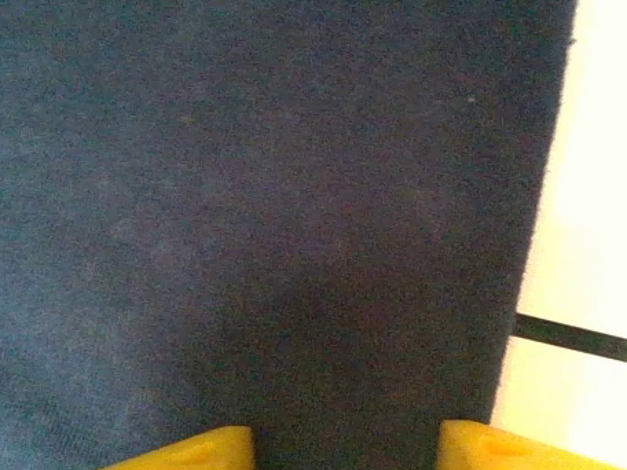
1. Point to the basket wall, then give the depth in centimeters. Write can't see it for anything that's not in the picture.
can't see it
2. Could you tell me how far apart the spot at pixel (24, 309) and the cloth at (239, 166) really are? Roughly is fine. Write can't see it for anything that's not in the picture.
5 cm
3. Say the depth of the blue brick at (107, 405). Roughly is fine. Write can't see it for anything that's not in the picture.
can't see it
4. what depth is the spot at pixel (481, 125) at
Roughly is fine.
9 cm
